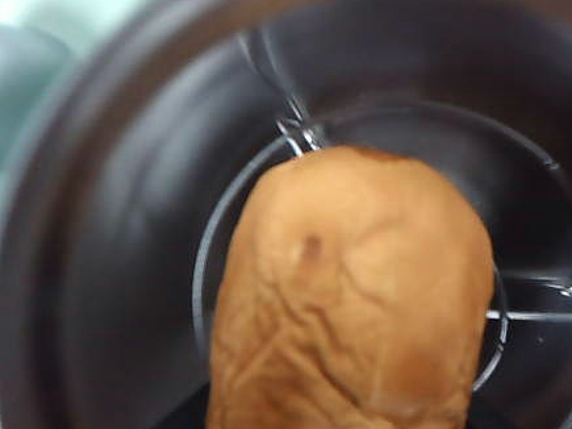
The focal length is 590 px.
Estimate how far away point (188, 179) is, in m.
0.150
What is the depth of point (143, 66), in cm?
13.6
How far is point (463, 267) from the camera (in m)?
0.086
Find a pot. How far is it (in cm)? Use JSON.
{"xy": [92, 200], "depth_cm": 14.5}
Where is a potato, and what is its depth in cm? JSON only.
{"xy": [347, 334], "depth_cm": 8.1}
